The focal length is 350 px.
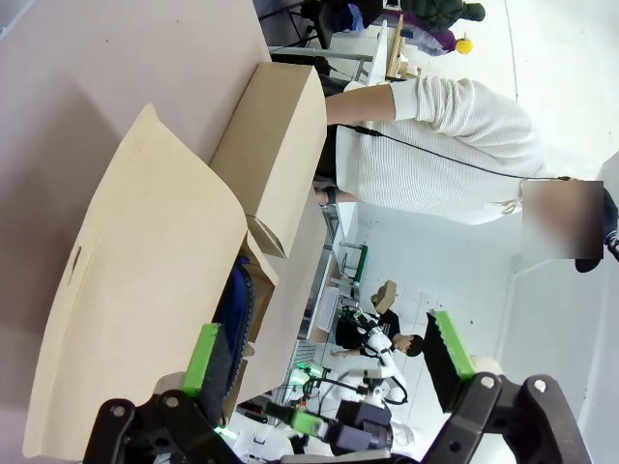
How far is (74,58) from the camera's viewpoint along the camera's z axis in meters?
0.195

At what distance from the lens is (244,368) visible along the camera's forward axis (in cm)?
51.4

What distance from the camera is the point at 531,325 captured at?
9.308ft

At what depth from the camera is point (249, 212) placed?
15.59 inches

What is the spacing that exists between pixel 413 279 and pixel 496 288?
941mm

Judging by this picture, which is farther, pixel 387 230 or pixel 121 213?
pixel 387 230

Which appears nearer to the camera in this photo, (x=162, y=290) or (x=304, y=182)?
(x=162, y=290)

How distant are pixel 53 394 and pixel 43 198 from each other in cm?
14.0

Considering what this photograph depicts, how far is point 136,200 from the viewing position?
215 mm

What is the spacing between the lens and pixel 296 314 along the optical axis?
1.093 m

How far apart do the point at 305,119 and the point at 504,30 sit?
3.055 metres

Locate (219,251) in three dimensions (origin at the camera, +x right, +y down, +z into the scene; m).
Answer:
(-0.088, 0.014, 0.333)

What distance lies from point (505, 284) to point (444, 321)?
3893 millimetres

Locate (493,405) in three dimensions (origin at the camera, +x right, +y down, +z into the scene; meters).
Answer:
(0.051, 0.047, 0.080)

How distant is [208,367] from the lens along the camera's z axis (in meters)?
0.108

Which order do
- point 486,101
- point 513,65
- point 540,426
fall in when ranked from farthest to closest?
point 513,65, point 486,101, point 540,426

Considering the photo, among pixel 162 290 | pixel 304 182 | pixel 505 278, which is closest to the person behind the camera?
pixel 162 290

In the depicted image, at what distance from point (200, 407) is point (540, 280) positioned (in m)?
3.728

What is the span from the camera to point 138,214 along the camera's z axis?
0.717 feet

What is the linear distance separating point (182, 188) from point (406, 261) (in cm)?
361.7

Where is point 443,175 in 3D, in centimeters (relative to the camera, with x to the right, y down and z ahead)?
(33.0, -15.2, 81.2)

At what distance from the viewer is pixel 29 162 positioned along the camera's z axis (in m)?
0.186

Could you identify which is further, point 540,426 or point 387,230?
point 387,230
